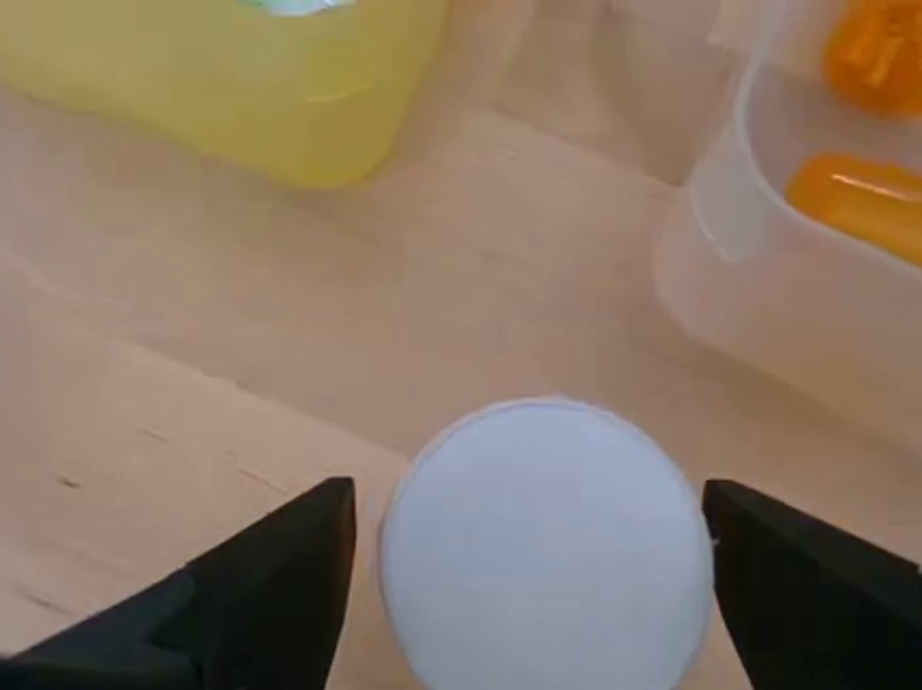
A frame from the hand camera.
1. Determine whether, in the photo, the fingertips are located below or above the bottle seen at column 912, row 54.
In the photo, the fingertips are below the bottle seen at column 912, row 54.
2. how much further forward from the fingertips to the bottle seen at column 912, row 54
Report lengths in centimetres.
It's 10.4 centimetres.
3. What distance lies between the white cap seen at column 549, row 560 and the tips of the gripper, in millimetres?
Close to 19 millimetres.
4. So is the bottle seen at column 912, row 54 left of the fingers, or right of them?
I'd say right.
